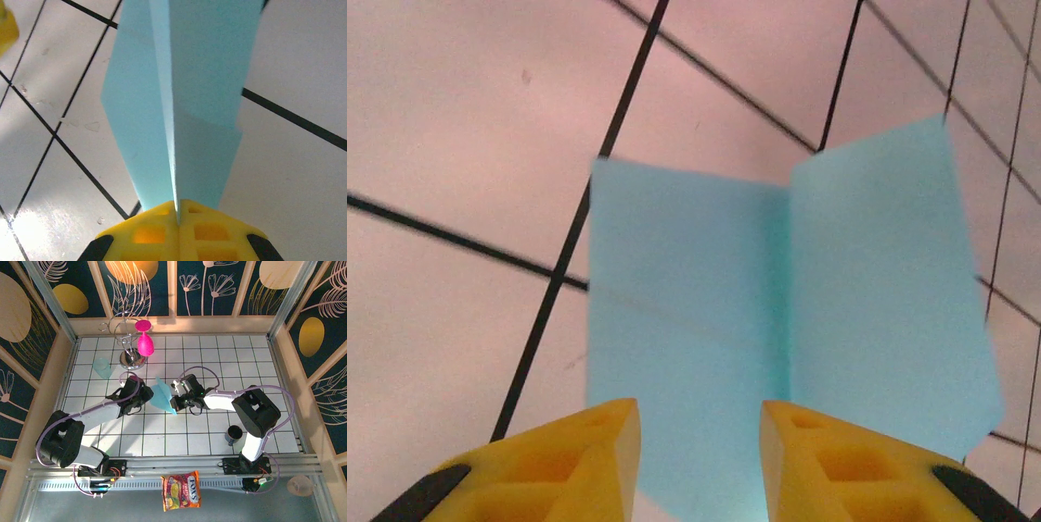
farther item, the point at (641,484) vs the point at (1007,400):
the point at (1007,400)
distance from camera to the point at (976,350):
5.4 inches
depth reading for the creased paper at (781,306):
7.7 inches
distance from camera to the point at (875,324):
6.3 inches
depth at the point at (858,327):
6.5 inches
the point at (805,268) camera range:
7.3 inches
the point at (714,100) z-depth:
7.0 inches
